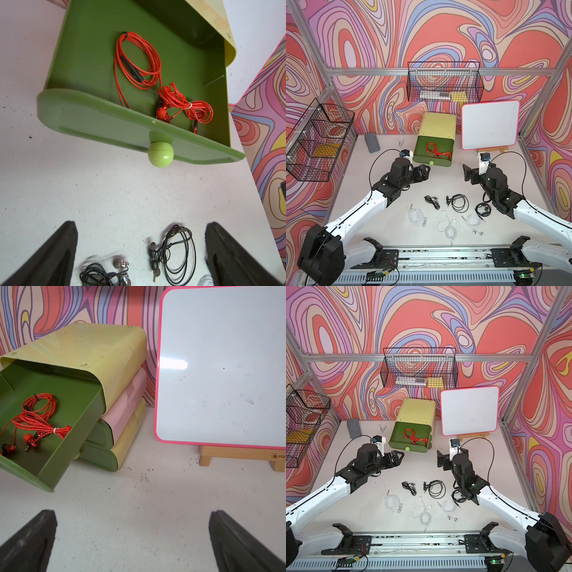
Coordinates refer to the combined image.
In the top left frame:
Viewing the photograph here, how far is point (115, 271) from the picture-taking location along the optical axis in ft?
0.811

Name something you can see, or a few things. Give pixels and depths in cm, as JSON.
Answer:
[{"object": "top drawer", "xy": [114, 123], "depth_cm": 10.5}]

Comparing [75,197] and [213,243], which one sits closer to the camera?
[213,243]

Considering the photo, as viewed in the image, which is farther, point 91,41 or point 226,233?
point 91,41

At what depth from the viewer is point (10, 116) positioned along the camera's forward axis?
0.771 ft

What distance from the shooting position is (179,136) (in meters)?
0.119

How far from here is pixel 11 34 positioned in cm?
27.2

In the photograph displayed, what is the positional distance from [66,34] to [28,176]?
0.608 ft

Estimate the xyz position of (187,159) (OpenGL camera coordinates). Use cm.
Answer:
(5.2, -1.7, -18.6)

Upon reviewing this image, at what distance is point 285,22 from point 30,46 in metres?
0.632

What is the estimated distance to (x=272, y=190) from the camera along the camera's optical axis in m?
0.611

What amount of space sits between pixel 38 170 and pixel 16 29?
239mm

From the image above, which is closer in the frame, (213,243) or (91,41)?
(213,243)

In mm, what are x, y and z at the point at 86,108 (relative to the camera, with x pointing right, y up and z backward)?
(-31, 18, -88)

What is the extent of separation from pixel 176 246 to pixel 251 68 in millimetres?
522

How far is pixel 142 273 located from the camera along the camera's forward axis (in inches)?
10.59

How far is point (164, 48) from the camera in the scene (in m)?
0.219

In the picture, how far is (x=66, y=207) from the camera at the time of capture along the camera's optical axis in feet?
0.781
